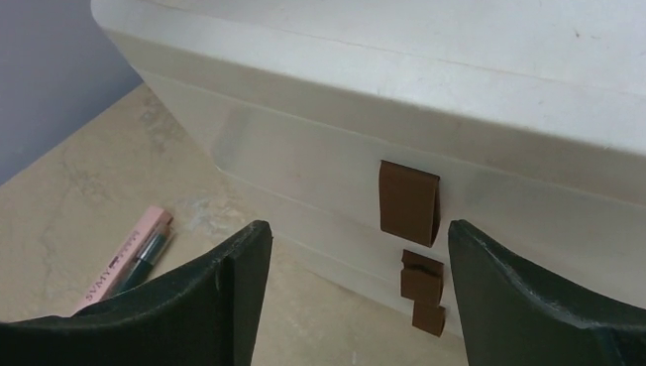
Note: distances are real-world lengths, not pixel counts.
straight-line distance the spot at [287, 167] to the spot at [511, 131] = 10.5cm
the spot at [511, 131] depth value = 11.0cm
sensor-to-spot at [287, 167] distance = 19.2cm
